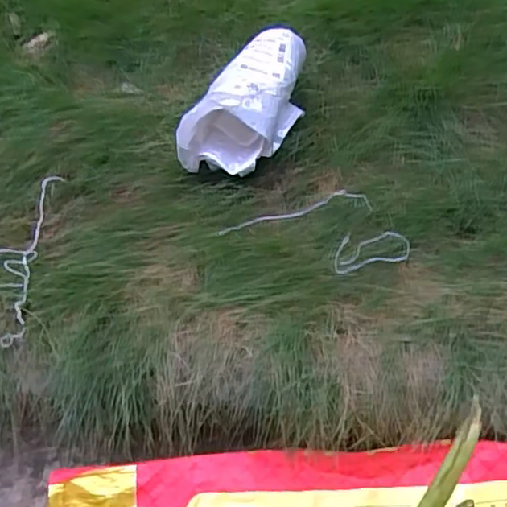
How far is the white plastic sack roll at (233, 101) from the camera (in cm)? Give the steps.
Edge pixels: (302, 40), (188, 172)
True size ≈ 28.6 cm
Size in the image = √((302 − 188)² + (172 − 40)²) = 174 px
Focal length ≈ 600 px
Depth = focal length × true size ÷ size in the image = 600 × 28.6 ÷ 174 = 98.6 cm
